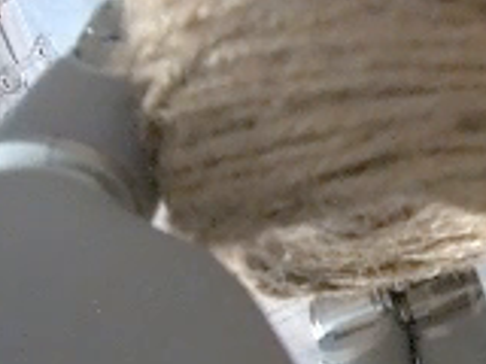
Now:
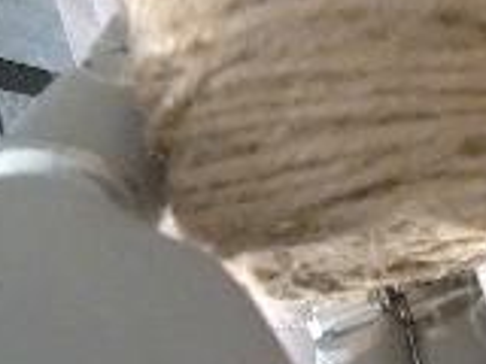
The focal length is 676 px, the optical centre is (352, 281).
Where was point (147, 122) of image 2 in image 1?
moved
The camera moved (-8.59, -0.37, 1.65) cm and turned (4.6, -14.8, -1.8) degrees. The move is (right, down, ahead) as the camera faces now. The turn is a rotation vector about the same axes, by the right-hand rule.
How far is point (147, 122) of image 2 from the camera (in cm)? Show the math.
In image 1: it moved, so can't triangulate
Depth ≈ 8.2 cm
